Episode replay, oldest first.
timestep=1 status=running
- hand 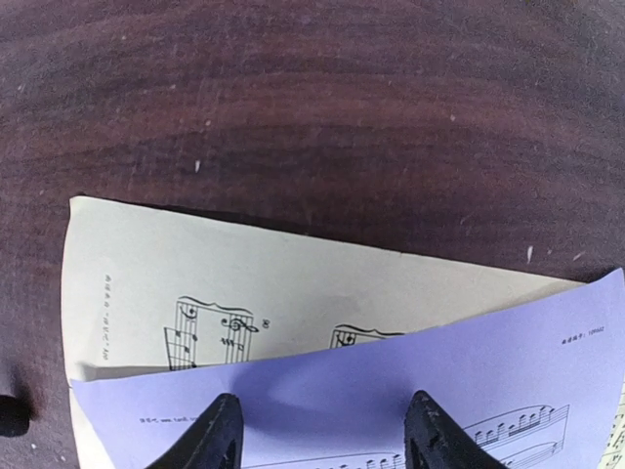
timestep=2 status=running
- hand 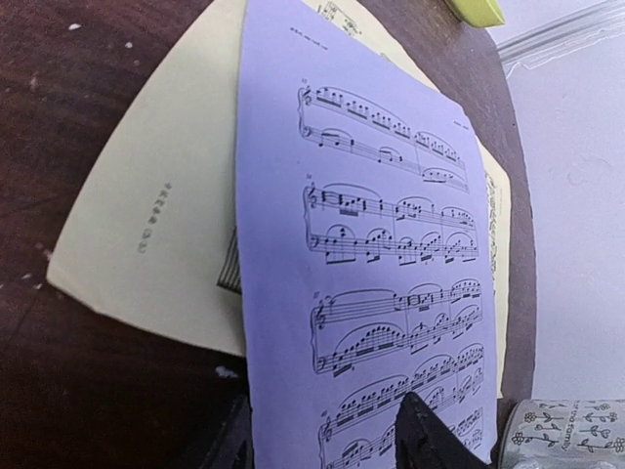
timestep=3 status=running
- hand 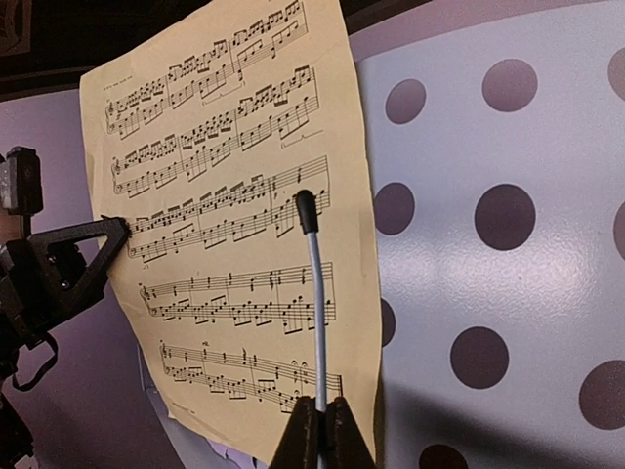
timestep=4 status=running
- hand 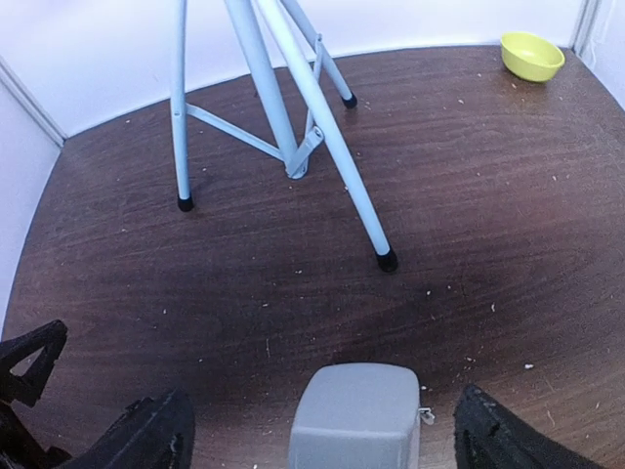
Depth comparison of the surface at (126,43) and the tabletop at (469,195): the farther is the surface at (126,43).
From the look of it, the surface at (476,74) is forty-five centimetres from the camera.
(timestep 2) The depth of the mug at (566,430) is eighteen centimetres.
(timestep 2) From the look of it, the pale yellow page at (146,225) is nine centimetres from the camera.
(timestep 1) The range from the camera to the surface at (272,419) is nine centimetres.
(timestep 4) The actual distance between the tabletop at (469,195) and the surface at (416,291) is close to thirteen centimetres.
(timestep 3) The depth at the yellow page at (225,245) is eighteen centimetres.
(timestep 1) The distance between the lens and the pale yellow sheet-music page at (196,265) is nine centimetres.
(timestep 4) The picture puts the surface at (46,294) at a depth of thirty-eight centimetres.
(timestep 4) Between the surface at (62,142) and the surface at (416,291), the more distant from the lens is the surface at (62,142).
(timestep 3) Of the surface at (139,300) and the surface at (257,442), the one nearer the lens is the surface at (257,442).
